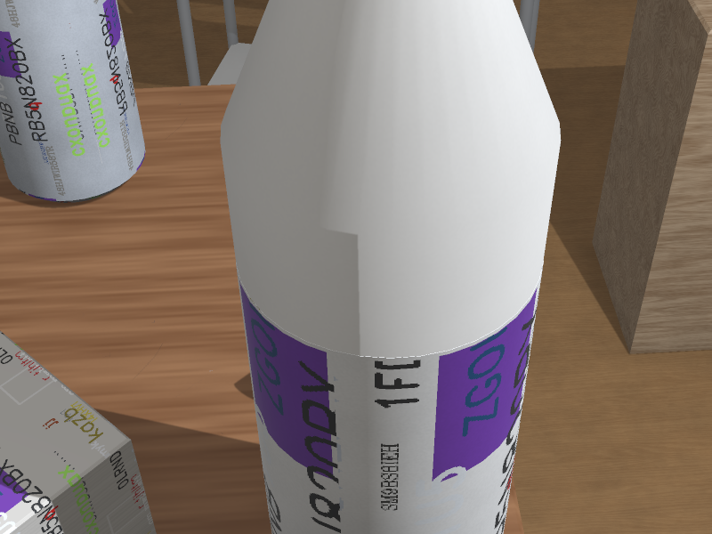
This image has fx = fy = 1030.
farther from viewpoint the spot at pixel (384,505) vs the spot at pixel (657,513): the spot at pixel (657,513)
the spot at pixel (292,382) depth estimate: 24.6 cm
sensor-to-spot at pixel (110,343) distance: 43.7 cm
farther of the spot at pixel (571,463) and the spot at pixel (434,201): the spot at pixel (571,463)
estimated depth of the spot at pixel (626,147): 159.7 cm
